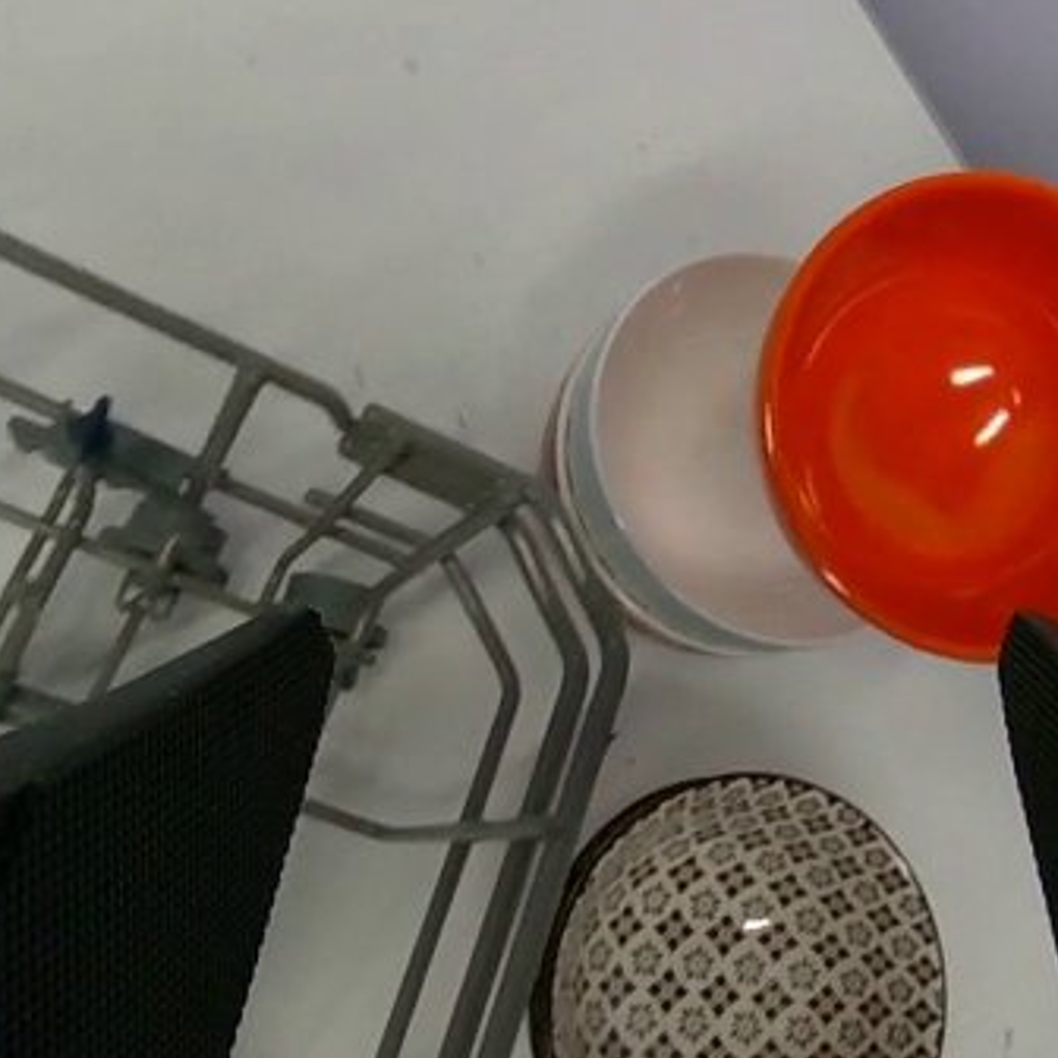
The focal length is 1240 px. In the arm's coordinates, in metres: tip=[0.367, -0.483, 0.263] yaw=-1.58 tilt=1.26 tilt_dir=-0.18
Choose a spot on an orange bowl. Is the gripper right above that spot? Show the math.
Orange bowl: at (980, 369)
Where the gripper would land: (291, 791)
Offset right in the picture ≈ 0.127 m
Offset up in the picture ≈ 0.098 m
Picture right, in the arm's axes = (cos(yaw), sin(yaw)) = (cos(-1.58), sin(-1.58)) = (-0.009, -1.000)
Picture up, in the arm's axes = (-sin(yaw), cos(yaw)) = (1.000, -0.009)
Move = offset right · picture right + offset up · picture up = 0.127 · (-0.009, -1.000) + 0.098 · (1.000, -0.009) = (0.097, -0.128) m
Target = tip + move = (0.367, -0.483) + (0.097, -0.128) = (0.464, -0.611) m
Distance to move = √(0.097² + (-0.128)²) = 0.161 m
Lined up (within 0.02 m)? 0.161 ≥ 0.02, so no
